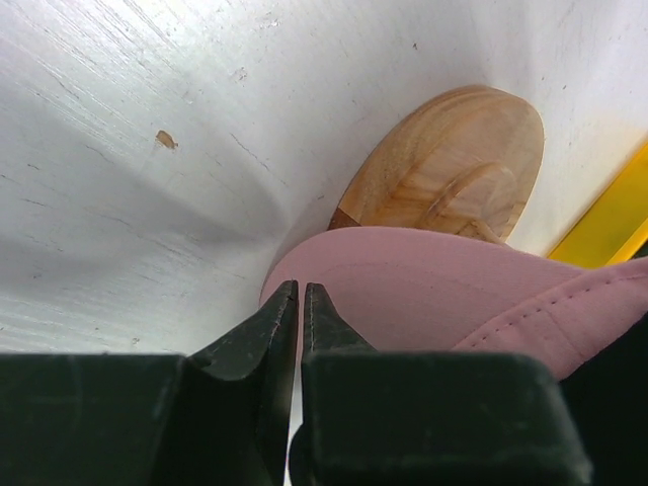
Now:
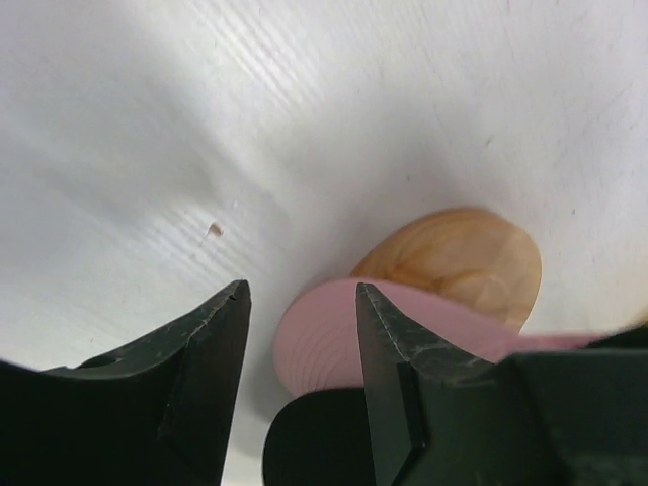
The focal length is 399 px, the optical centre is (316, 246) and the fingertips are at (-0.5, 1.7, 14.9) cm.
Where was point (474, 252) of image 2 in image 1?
[489, 140]
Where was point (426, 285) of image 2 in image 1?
[439, 190]
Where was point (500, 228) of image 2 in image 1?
[514, 106]
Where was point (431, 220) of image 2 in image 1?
[443, 102]
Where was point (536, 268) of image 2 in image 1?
[538, 152]
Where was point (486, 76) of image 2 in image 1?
out of view
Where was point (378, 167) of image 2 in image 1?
[381, 27]
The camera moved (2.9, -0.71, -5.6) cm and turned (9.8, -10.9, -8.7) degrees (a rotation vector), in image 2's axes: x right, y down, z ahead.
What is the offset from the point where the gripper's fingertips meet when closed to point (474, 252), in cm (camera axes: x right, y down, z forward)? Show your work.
Same point in image 1: (489, 140)
Lens distortion: small
With the camera's turn undone = (489, 140) rotated by (-9.8, 10.9, 8.7) degrees = (593, 238)
Disparity in x = 593 - 474 = 119 px
Pixels from centre = 593 - 316 = 277 px
Depth = (focal length * move right - pixels from centre * move ahead) / disparity = (399 * 2.9 - 277 * (-5.6)) / 119 = (1157.1 - (-1551.2)) / 119 = 2708.3 / 119 = 22.8 cm
Right of the camera = (x - centre x) * depth / focal length = (474 - 316) * 22.8 / 399 = 9.0 cm
Down from the camera = (y - centre y) * depth / focal length = (252 - 246) * 22.8 / 399 = 0.3 cm
Offset = (right, down, depth) - fingertips = (9.0, 0.3, 22.8) - (-0.5, 1.7, 14.9) = (9.5, -1.4, 7.9) cm
Would closing now pinch that exact spot? no
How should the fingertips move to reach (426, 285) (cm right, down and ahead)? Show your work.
Same point in image 1: (439, 190)
Lens distortion: small
With the camera's turn undone = (439, 190) rotated by (-9.8, 10.9, 8.7) degrees = (530, 284)
Disparity in x = 530 - 426 = 104 px
Pixels from centre = 530 - 316 = 214 px
Depth = (focal length * move right - pixels from centre * move ahead) / disparity = (399 * 2.9 - 214 * (-5.6)) / 104 = (1157.1 - (-1198.4)) / 104 = 2355.5 / 104 = 22.6 cm
Right of the camera = (x - centre x) * depth / focal length = (426 - 316) * 22.6 / 399 = 6.2 cm
Down from the camera = (y - centre y) * depth / focal length = (285 - 246) * 22.6 / 399 = 2.2 cm
Offset = (right, down, depth) - fingertips = (6.2, 2.2, 22.6) - (-0.5, 1.7, 14.9) = (6.7, 0.5, 7.7) cm
Would closing now pinch that exact spot? no
